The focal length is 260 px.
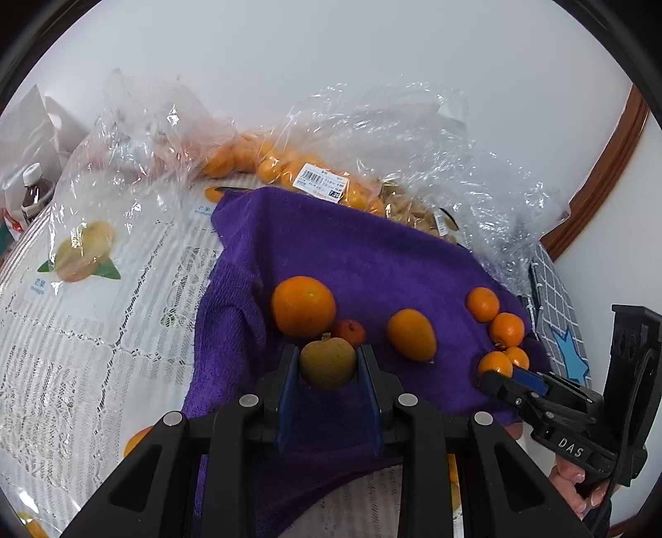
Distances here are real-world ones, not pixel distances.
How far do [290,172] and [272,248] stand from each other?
5.30 inches

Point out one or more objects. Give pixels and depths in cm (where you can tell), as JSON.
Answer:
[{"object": "oval orange fruit", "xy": [412, 333], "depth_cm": 16.7}, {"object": "table", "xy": [82, 331]}, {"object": "small red fruit", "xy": [351, 331], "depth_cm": 15.7}, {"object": "purple towel", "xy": [351, 256], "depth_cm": 24.0}, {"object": "small brownish-green pear-like fruit", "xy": [326, 362], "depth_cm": 11.3}]

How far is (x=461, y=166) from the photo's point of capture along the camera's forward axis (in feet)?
0.972

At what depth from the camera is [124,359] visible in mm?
108

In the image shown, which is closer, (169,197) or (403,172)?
(169,197)

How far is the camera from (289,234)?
21.4cm

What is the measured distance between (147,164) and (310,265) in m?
0.175

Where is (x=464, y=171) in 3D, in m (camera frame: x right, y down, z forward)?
(0.195, -0.165, 0.297)

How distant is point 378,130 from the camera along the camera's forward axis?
0.302 m

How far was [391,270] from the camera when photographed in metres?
0.252

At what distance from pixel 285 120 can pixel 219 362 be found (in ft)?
0.992

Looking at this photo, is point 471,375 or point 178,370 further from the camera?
point 471,375

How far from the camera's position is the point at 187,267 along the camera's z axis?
0.552ft

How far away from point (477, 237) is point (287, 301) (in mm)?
292

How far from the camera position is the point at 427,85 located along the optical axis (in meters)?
0.203

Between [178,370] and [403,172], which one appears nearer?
[178,370]

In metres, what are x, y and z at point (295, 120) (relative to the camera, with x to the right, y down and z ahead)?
(-0.042, -0.214, 0.274)

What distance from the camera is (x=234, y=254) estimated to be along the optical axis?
0.147 meters
